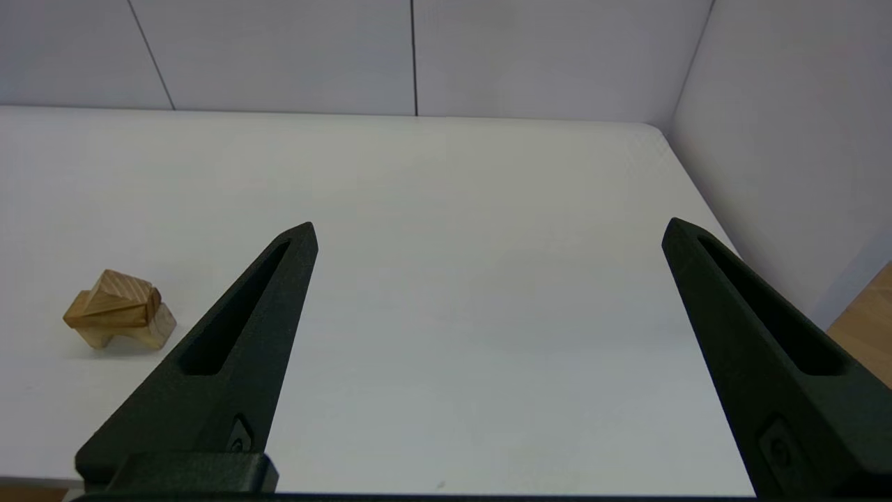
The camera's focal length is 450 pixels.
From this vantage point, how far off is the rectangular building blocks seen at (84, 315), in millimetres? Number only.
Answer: 347
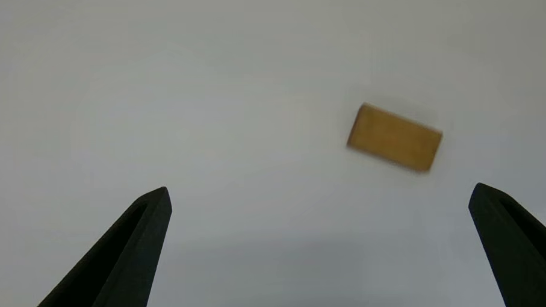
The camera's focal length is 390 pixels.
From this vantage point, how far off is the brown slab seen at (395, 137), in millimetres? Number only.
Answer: 302
